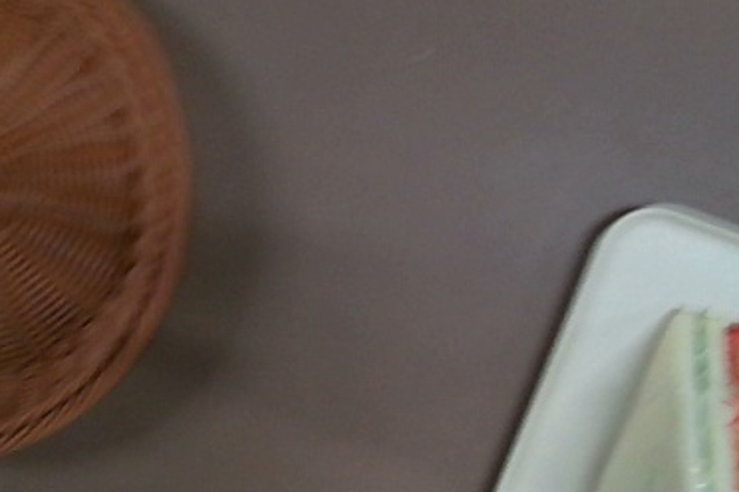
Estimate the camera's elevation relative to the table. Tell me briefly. The camera is at 434 millimetres.
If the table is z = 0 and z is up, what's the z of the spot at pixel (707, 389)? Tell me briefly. It's 21 millimetres up.
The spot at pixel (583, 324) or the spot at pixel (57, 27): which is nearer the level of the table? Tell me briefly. The spot at pixel (583, 324) is lower.
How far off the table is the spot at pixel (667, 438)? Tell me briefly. It's 22 millimetres up.
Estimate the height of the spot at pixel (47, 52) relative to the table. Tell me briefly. Its height is 17 millimetres.
